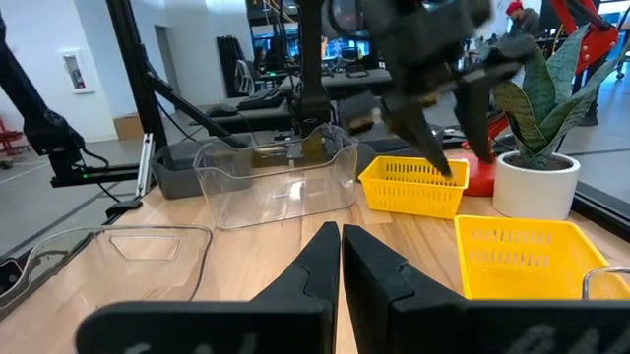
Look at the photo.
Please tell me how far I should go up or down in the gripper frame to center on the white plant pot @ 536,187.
0.102 metres down

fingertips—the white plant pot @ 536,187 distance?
~0.418 metres

